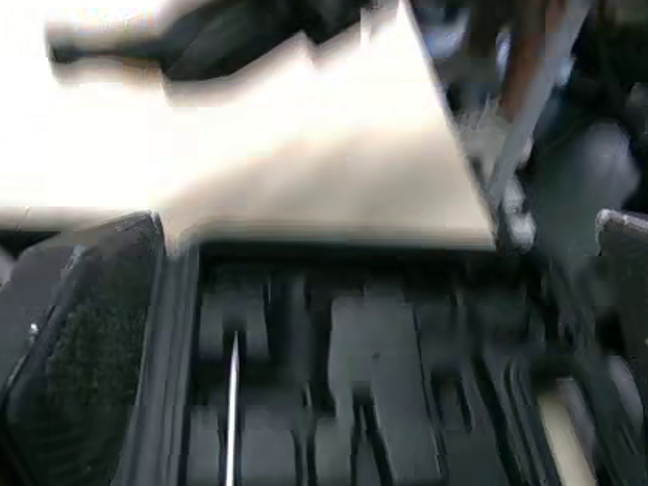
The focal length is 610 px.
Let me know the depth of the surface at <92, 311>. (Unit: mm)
70 millimeters
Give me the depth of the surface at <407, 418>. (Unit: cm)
25.3 centimeters
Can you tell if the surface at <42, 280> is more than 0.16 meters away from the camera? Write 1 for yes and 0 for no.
0
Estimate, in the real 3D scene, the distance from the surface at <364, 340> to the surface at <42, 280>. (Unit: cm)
22.2 centimeters
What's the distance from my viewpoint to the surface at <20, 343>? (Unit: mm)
59 millimeters
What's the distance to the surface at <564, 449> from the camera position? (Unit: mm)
253 millimeters
